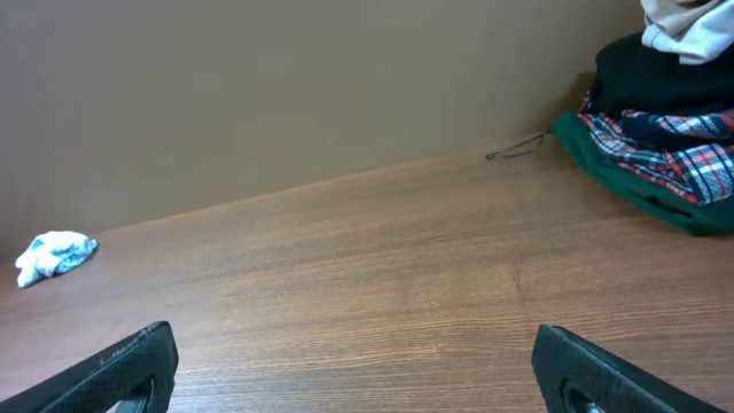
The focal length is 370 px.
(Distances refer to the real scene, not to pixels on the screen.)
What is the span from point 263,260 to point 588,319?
0.366 m

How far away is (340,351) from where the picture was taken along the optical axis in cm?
32.4

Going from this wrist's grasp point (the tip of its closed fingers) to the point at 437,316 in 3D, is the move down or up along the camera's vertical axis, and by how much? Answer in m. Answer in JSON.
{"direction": "down", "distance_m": 0.063}

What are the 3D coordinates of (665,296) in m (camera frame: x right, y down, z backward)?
(0.229, 0.069, -0.279)

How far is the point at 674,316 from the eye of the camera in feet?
0.865

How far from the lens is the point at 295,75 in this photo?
1.846 feet

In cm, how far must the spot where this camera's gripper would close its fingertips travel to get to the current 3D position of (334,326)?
26.9

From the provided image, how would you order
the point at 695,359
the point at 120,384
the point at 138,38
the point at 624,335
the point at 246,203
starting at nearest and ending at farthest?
the point at 120,384, the point at 695,359, the point at 624,335, the point at 138,38, the point at 246,203

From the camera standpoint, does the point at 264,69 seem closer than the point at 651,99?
No

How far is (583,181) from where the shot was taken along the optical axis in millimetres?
431

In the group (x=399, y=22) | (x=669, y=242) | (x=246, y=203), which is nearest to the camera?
(x=669, y=242)

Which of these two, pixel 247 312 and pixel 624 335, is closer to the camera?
pixel 624 335

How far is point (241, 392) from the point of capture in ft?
1.040

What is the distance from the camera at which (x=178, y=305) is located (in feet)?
1.493

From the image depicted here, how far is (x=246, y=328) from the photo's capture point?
38.3 cm

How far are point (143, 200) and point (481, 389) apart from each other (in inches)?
27.21

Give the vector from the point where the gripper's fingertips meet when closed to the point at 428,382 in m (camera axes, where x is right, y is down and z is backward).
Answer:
(0.049, 0.097, -0.182)

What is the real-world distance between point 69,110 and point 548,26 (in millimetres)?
762

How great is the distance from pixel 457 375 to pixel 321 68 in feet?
1.481

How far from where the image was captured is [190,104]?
60.1 centimetres

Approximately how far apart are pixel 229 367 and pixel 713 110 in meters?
0.469

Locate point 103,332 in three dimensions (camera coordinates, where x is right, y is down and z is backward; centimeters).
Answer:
(-31.9, 15.6, -45.2)

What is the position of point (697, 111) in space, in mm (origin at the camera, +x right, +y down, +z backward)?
(276, -77, -304)

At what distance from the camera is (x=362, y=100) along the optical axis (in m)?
0.574

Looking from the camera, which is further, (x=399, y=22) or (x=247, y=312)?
(x=399, y=22)

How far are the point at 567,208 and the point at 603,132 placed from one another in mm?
110

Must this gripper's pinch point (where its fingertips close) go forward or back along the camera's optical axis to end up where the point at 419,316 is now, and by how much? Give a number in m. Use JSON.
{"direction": "forward", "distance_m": 0.238}
